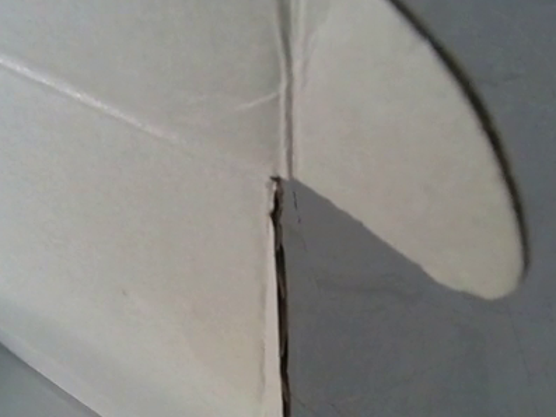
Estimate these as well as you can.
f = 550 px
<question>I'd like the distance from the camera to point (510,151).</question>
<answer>26.6 cm.</answer>
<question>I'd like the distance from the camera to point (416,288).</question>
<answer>22.9 cm.</answer>
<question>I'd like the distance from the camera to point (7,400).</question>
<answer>20.7 cm.</answer>
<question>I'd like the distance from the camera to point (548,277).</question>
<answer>23.0 cm.</answer>
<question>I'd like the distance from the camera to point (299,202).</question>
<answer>25.3 cm.</answer>
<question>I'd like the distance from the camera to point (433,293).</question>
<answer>22.8 cm.</answer>
